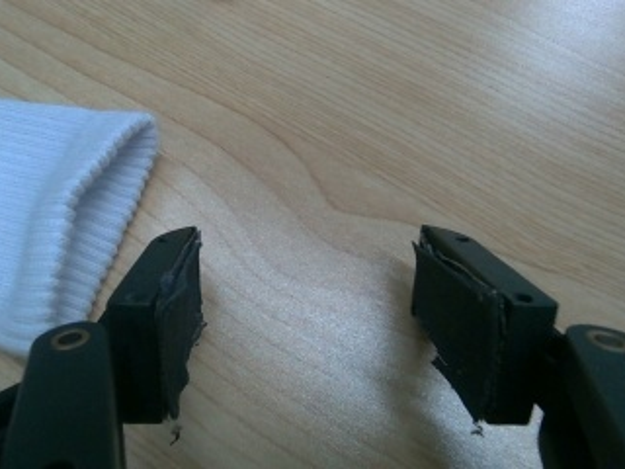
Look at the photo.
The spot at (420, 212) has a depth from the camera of five inches.
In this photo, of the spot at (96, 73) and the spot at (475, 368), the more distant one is the spot at (96, 73).
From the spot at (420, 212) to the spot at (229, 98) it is three inches.
